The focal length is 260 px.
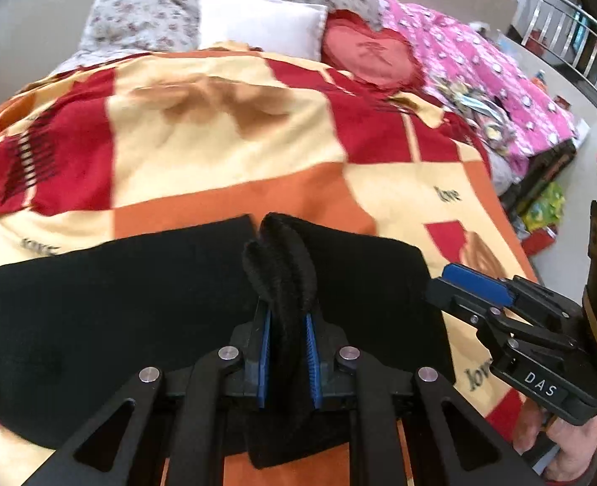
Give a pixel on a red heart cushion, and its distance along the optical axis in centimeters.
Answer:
(369, 59), 68.2 centimeters

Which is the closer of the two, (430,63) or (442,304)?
(442,304)

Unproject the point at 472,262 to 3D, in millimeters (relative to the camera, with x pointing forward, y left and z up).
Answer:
(282, -228, -25)

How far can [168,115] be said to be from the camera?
224 millimetres

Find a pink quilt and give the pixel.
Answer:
(490, 78)

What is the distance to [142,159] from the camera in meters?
0.223

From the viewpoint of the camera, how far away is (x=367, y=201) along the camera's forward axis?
0.934ft

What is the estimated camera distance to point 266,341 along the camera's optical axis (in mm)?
89

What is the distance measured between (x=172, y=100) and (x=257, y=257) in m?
0.220

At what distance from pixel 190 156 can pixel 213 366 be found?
0.229m

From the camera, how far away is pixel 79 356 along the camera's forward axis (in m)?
0.104

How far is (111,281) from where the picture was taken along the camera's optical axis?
13.1 centimetres

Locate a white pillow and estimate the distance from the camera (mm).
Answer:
(260,22), 530 mm

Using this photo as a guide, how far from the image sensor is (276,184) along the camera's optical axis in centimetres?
25.6

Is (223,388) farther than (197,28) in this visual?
No

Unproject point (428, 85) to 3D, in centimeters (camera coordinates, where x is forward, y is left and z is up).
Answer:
(78.3, -52.0, 61.4)

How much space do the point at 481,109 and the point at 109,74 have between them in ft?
3.365

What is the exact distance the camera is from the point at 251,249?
0.117 meters

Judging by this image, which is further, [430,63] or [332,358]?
[430,63]

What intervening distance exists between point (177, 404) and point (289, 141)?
0.266 m
